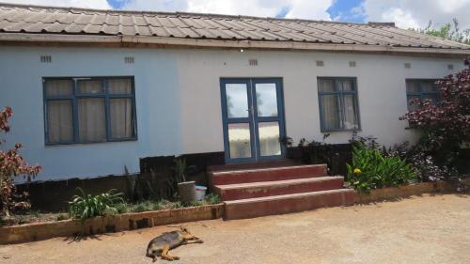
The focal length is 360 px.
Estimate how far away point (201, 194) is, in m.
6.99
